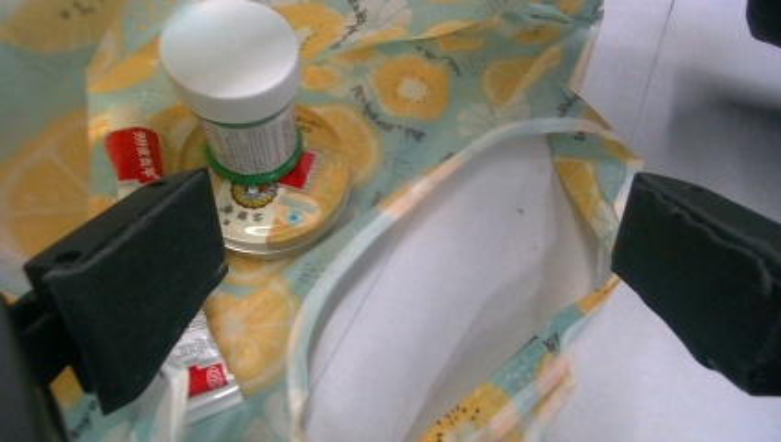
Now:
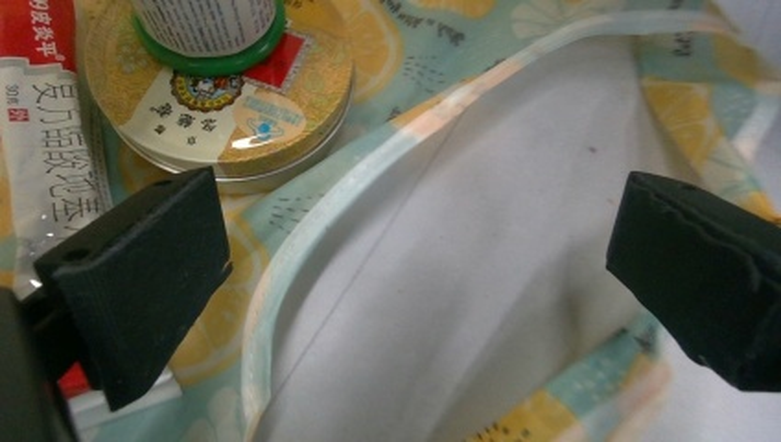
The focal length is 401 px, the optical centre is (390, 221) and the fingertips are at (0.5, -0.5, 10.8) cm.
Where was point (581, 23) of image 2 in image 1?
[502, 128]
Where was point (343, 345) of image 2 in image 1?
[352, 360]
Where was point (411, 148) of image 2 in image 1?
[391, 223]
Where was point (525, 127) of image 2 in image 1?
[473, 198]
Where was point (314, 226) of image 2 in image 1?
[329, 280]
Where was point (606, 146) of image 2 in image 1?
[531, 208]
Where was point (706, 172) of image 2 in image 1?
[594, 224]
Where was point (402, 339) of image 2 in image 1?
[392, 354]
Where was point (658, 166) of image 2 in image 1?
[568, 220]
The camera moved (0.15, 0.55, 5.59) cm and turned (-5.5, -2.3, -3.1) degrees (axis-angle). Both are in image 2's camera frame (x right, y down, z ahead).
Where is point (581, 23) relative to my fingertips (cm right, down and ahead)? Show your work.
Same point in image 1: (502, 128)
Lens distortion: small
Without the rotation = (502, 128) rotated by (5.5, 2.3, 3.1) degrees = (529, 92)
Shift in y = 92 − 23 = 69 px
Pixels from centre = 92 − 221 = -129 px
Depth = (focal length × move down − pixels from centre × move ahead) / shift = (401 × 0.55 − (-129) × 5.59) / 69 = (220.55 − (-721.11)) / 69 = 941.66 / 69 = 13.6 cm
Right of the camera ≈ 6.6 cm
Down from the camera ≈ -6.8 cm
Offset = (right, down, depth) − fingertips = (6.6, -6.8, 13.6) − (0.5, -0.5, 10.8) = (6.1, -6.3, 2.8) cm
Is that point where the fingertips would close? no
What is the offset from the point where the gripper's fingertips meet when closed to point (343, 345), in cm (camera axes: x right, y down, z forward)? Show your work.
Same point in image 1: (352, 360)
Lens distortion: small
Without the rotation = (352, 360) rotated by (5.5, 2.3, 3.1) degrees = (363, 316)
Shift in y = 316 − 345 = -29 px
Pixels from centre = 316 − 221 = 95 px
Depth = (focal length × move down − pixels from centre × move ahead) / shift = (401 × 0.55 − 95 × 5.59) / (-29) = (220.55 − 531.05) / (-29) = -310.5 / (-29) = 10.7 cm
Right of the camera = (x − centre x) × depth / focal length = (343 − 390) × 10.7 / 401 = -1.3 cm
Down from the camera = (y − centre y) × depth / focal length = (345 − 221) × 10.7 / 401 = 3.3 cm
Offset = (right, down, depth) − fingertips = (-1.3, 3.3, 10.7) − (0.5, -0.5, 10.8) = (-1.8, 3.8, -0.1) cm
Is that point where the fingertips would close? no
